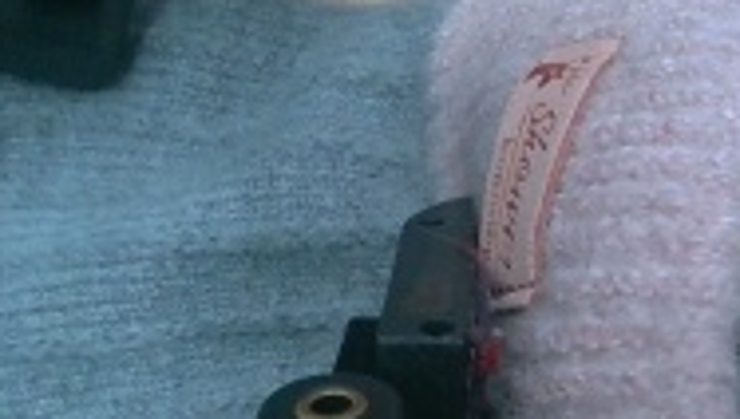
### Tell me if the spot at (674, 84) is nearer to the camera than 4.7 centimetres.
No.

### Camera distance of the spot at (575, 112)? Use centimetres. A rough figure will do. Spell it out.
Nine centimetres.

### Let me know the depth of the spot at (571, 266). Use centimetres. A rough figure will do. Spell it out.
Eight centimetres.

### What's the length of the vector from the spot at (401, 41) to the spot at (571, 266)? Use centimetres. A rough figure will do. Spell it out.
Eight centimetres.

### Give me the range from the camera to the spot at (29, 195). Use centimetres. A rough figure will do. Spell it out.
Fourteen centimetres.

